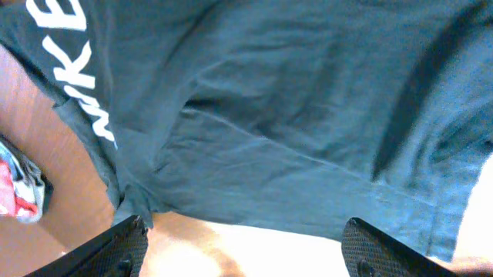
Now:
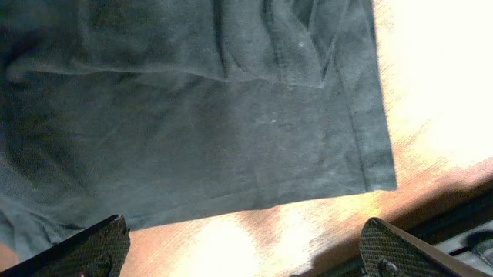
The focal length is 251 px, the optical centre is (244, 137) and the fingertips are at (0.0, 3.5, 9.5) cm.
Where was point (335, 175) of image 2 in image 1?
[406, 239]
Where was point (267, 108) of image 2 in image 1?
[377, 189]
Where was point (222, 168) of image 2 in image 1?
[321, 210]
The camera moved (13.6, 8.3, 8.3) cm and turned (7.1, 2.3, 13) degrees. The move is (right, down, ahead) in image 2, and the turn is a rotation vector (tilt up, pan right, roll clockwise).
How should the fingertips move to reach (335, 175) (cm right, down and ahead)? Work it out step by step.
Same point in image 1: (406, 239)
Lens distortion: small
With the camera's turn undone = (406, 239) rotated by (-7.1, -2.3, -13) degrees = (422, 234)
Shift in x = 422 - 335 = 87 px
Pixels from centre = 422 - 244 = 178 px
Depth = (focal length · move right - pixels from centre · move ahead) / shift = (251 · 13.6 - 178 · 8.3) / 87 = (3413.6 - 1477.4) / 87 = 1936.2 / 87 = 22.3 cm
Right of the camera = (x - centre x) · depth / focal length = (335 - 244) · 22.3 / 251 = 8.1 cm
Down from the camera = (y - centre y) · depth / focal length = (175 - 137) · 22.3 / 251 = 3.4 cm
From the fingertips = (right, down, depth) - fingertips = (8.1, 3.4, 22.3) - (0.0, 3.5, 9.5) = (8.1, -0.1, 12.8) cm
Would closing now pinch that exact spot? no
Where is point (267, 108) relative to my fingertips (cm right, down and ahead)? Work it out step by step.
Same point in image 1: (377, 189)
Lens distortion: small
With the camera's turn undone = (377, 189) rotated by (-7.1, -2.3, -13) degrees = (379, 190)
Shift in x = 379 - 267 = 112 px
Pixels from centre = 379 - 244 = 135 px
Depth = (focal length · move right - pixels from centre · move ahead) / shift = (251 · 13.6 - 135 · 8.3) / 112 = (3413.6 - 1120.5) / 112 = 2293.1 / 112 = 20.5 cm
Right of the camera = (x - centre x) · depth / focal length = (267 - 244) · 20.5 / 251 = 1.9 cm
Down from the camera = (y - centre y) · depth / focal length = (108 - 137) · 20.5 / 251 = -2.4 cm
From the fingertips = (right, down, depth) - fingertips = (1.9, -2.4, 20.5) - (0.0, 3.5, 9.5) = (1.9, -5.9, 11.0) cm
Would closing now pinch that exact spot? no
